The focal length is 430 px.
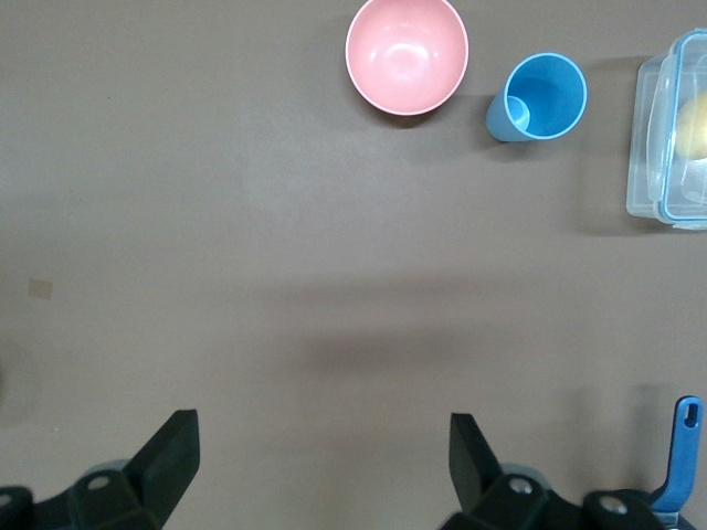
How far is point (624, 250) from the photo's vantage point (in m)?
0.55

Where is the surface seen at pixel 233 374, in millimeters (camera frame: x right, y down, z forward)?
(-162, 143, 565)

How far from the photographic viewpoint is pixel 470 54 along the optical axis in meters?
0.51

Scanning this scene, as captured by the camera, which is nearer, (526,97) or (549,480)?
(526,97)

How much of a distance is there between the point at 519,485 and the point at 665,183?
1.593 ft

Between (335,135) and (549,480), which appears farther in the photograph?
(549,480)

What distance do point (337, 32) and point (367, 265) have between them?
0.933 ft

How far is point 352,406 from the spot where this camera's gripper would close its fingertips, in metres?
0.43

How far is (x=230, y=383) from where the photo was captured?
0.57 metres

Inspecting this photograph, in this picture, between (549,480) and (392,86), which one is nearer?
(392,86)

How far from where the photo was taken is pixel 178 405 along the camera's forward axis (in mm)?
570

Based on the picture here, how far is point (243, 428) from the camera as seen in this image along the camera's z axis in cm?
57.5

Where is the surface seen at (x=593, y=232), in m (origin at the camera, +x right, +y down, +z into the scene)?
(0.304, -0.044, 0.543)

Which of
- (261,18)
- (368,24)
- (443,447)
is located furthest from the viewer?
(443,447)

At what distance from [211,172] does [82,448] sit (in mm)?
417

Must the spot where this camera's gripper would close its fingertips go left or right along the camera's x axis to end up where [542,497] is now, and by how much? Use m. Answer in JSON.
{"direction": "right", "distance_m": 0.055}

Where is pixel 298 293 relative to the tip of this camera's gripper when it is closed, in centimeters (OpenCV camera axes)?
(-6.3, -2.6, 38.6)

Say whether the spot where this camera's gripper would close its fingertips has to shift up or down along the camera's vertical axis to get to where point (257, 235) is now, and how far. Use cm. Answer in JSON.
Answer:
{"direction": "up", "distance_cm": 9.9}

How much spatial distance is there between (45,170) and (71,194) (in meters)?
0.04

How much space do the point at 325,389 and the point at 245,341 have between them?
0.12 m

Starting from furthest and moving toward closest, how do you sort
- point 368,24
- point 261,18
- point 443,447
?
1. point 443,447
2. point 261,18
3. point 368,24

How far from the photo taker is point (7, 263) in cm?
54.3

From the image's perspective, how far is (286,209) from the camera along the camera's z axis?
0.54 meters

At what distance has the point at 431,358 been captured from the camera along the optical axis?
0.56 meters

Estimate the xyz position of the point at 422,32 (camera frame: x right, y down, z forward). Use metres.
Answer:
(0.076, -0.270, 0.488)

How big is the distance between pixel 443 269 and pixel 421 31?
0.28m

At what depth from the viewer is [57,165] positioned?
20.75 inches
